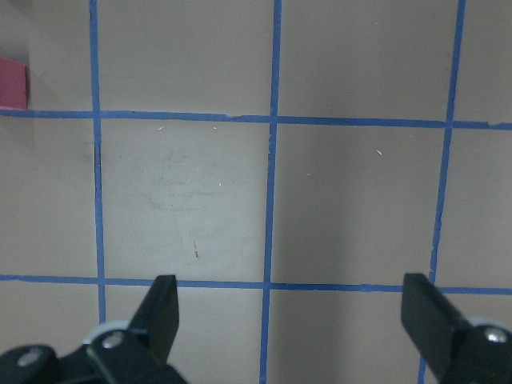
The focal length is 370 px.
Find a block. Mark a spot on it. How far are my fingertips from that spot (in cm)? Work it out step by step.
Where the fingertips would meet: at (289, 281), depth: about 15.9 cm
Block: at (13, 79), depth: about 47.4 cm
Ahead = object depth - fingertip depth = 47.4 - 15.9 = 31.5 cm
Right of the fingertips: about -32.9 cm
Down from the fingertips: about -18.0 cm
Distance = sqrt(ahead^2 + right^2 + down^2) = sqrt(31.5^2 + (-32.9)^2 + (-18.0)^2) = 49.0 cm
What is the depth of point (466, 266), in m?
0.544
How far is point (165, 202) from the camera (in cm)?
52.6
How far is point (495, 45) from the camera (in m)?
0.495
